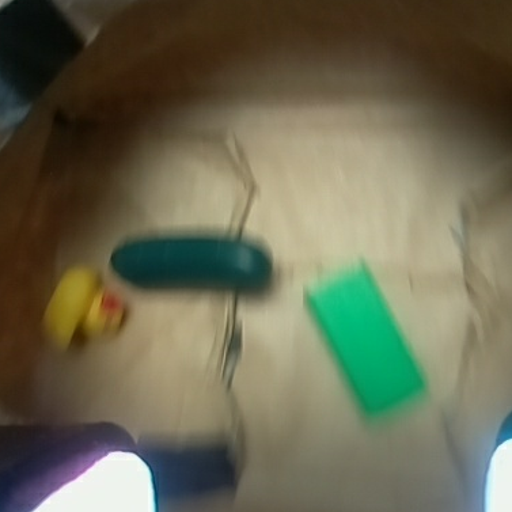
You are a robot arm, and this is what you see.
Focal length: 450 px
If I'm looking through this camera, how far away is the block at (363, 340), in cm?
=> roughly 19.8 centimeters
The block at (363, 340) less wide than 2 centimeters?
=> nope
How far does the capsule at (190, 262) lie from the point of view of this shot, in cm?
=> roughly 19.3 centimeters
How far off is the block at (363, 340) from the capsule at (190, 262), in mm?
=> roughly 82 millimeters
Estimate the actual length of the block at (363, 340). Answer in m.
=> roughly 0.064 meters
